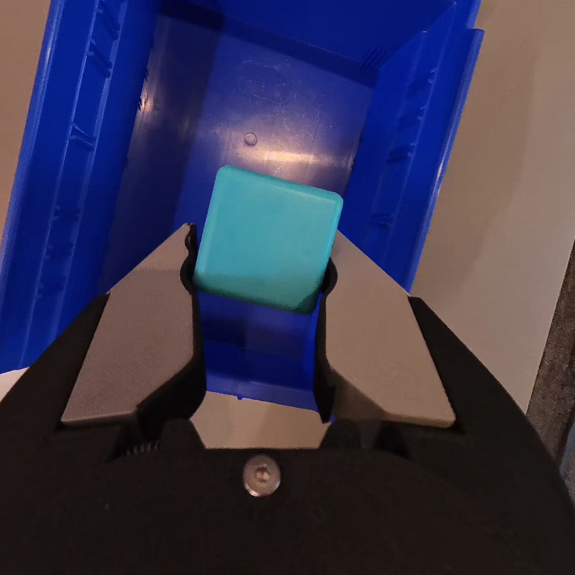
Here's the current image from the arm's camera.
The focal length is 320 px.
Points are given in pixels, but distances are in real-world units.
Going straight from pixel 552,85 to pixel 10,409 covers 430 millimetres.
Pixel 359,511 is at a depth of 50 millimetres.
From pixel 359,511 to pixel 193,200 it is 242 millimetres.
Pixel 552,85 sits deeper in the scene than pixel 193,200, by 45 millimetres.
